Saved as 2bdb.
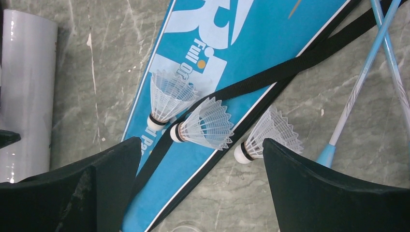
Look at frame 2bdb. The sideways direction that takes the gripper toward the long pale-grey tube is left.
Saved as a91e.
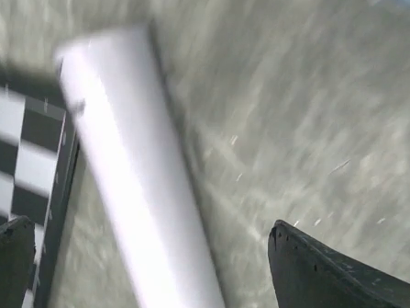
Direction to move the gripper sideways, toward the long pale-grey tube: left.
